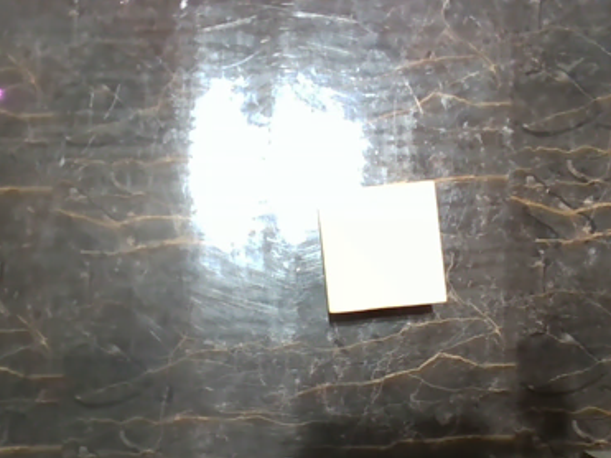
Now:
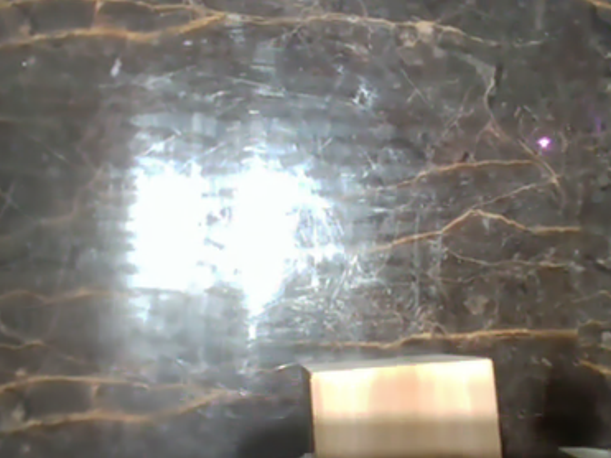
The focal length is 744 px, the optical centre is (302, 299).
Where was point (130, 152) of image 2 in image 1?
[195, 61]
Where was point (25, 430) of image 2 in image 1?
[135, 251]
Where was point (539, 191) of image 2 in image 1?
[481, 76]
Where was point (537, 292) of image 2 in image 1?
[480, 148]
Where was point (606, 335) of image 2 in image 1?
[530, 176]
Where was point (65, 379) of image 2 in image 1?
[159, 217]
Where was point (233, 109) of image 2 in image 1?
[264, 27]
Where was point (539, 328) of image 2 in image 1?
[482, 173]
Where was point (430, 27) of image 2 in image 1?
out of view
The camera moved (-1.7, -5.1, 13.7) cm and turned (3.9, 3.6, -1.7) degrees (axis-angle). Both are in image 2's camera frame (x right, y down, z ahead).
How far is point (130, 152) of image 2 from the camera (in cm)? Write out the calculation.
In image 1: (195, 61)
Lens distortion: small
Corrected for the turn = (195, 61) rotated by (-3.9, -3.6, 1.7) degrees = (156, 110)
Shift in y = 110 - 152 = -42 px
Pixels from centre = 110 - 299 = -189 px
Depth = (focal length · move down - pixels from centre · move ahead) / shift = (744 · (-5.1) - (-189) · 13.7) / (-42) = (-3794.4 - (-2589.3)) / (-42) = -1205.1 / (-42) = 28.7 cm
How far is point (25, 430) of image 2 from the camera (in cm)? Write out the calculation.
In image 1: (135, 251)
Lens distortion: small
Corrected for the turn = (135, 251) rotated by (-3.9, -3.6, 1.7) degrees = (86, 296)
Shift in y = 296 - 430 = -134 px
Pixels from centre = 296 - 299 = -3 px
Depth = (focal length · move down - pixels from centre · move ahead) / shift = (744 · (-5.1) - (-3) · 13.7) / (-134) = (-3794.4 - (-41.1)) / (-134) = -3753.3 / (-134) = 28.0 cm
